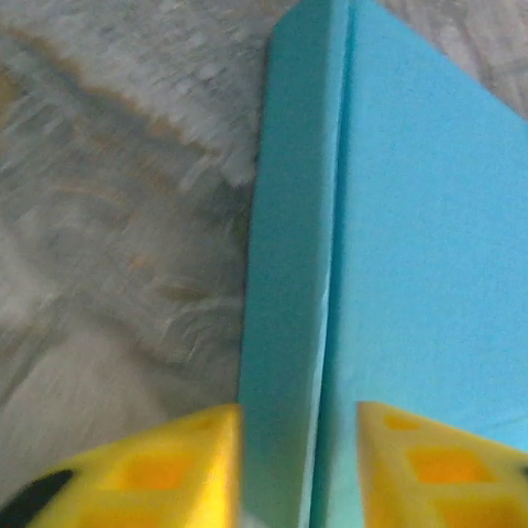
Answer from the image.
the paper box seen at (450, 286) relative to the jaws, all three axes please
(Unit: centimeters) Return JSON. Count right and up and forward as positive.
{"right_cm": 4.8, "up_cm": 0.8, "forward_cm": 4.9}

